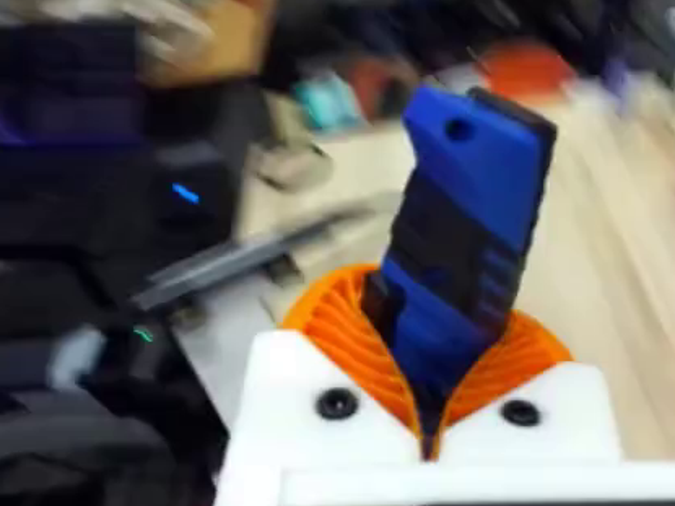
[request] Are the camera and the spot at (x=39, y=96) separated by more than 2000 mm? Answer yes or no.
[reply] No
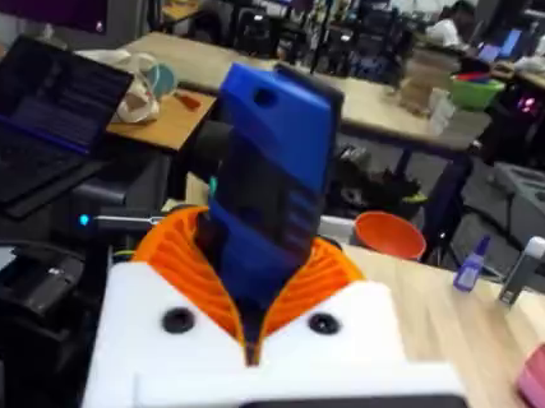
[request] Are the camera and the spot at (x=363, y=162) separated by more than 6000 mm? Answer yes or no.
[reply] No
